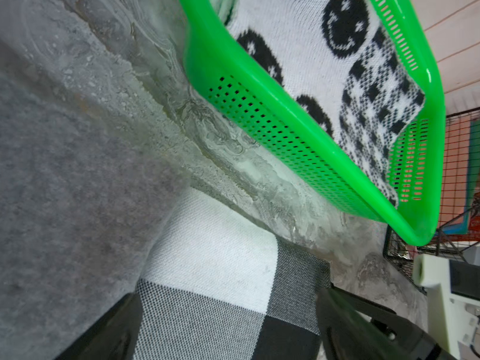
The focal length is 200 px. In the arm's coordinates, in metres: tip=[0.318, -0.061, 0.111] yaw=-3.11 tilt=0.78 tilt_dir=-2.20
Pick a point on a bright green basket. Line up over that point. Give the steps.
Bright green basket: at (235, 69)
Going straight down, the gripper lands at: (180, 262)
Error right in the image ≈ 0.007 m
Error up in the image ≈ 0.113 m
Image right, in the arm's axes = (cos(yaw), sin(yaw)) = (cos(-3.11), sin(-3.11)) = (-1.000, -0.032)
Image up, in the arm's axes = (-sin(yaw), cos(yaw)) = (0.032, -1.000)
Move = error right · image right + error up · image up = 0.007 · (-1.000, -0.032) + 0.113 · (0.032, -1.000) = (-0.003, -0.113) m
New position = tip + move = (0.318, -0.061) + (-0.003, -0.113) = (0.315, -0.174) m
Distance to move = √((-0.003)² + (-0.113)²) = 0.113 m
Already lined up (within 0.02 m)? 0.113 ≥ 0.02, so no
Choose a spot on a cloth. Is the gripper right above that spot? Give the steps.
Cloth: at (227, 288)
Going straight down, the gripper lands at: (180, 262)
Error right in the image ≈ 0.043 m
Error up in the image ≈ -0.026 m
Image right, in the arm's axes = (cos(yaw), sin(yaw)) = (cos(-3.11), sin(-3.11)) = (-1.000, -0.032)
Image up, in the arm's axes = (-sin(yaw), cos(yaw)) = (0.032, -1.000)
Move = error right · image right + error up · image up = 0.043 · (-1.000, -0.032) + (-0.026) · (0.032, -1.000) = (-0.044, 0.025) m
New position = tip + move = (0.318, -0.061) + (-0.044, 0.025) = (0.274, -0.036) m
Distance to move = √((-0.044)² + 0.025²) = 0.051 m
Lined up (within 0.02 m)? 0.051 ≥ 0.02, so no
